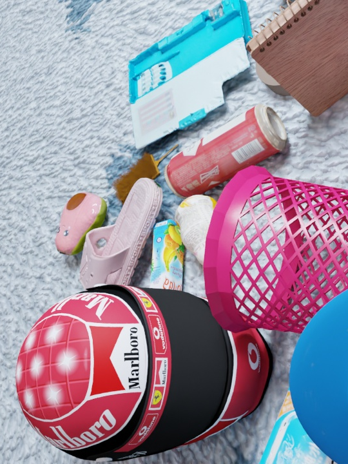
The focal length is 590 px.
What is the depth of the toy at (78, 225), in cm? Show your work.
Edges: (94, 193), (64, 254)
Real size across the view: about 10.9 cm
Size in the image = sqrt((94 - 64)^2 + (254 - 193)^2) = 68 px
Distance = focal length * real size / size in the image = 590 * 10.9 / 68 = 94.6 cm
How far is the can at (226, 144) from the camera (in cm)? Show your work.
Edges: (167, 183), (281, 120)
Real size across the view: about 17.6 cm
Size in the image = sqrt((281 - 167)^2 + (183 - 120)^2) = 130 px
Distance = focal length * real size / size in the image = 590 * 17.6 / 130 = 79.9 cm
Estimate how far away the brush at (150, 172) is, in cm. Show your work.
Edges: (119, 200), (178, 144)
Real size across the view: about 12.7 cm
Size in the image = sqrt((178 - 119)^2 + (200 - 144)^2) = 81 px
Distance = focal length * real size / size in the image = 590 * 12.7 / 81 = 92.5 cm
